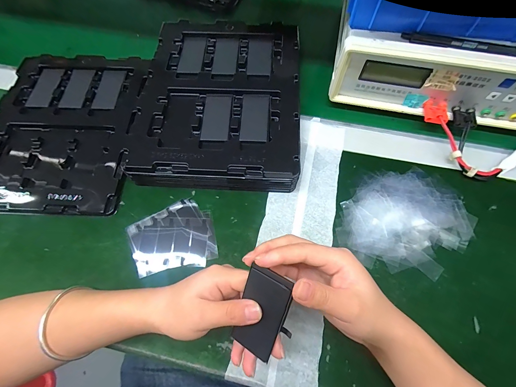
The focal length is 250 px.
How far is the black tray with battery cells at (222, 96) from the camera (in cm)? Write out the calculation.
Edges: (130, 115), (300, 114)
Physical span ≈ 24.8 cm
Apparent span = √((300 − 130)² + (115 − 114)²) = 170 px
Distance from the camera = focal length × physical span ÷ apparent span = 250 × 24.8 ÷ 170 = 36.5 cm
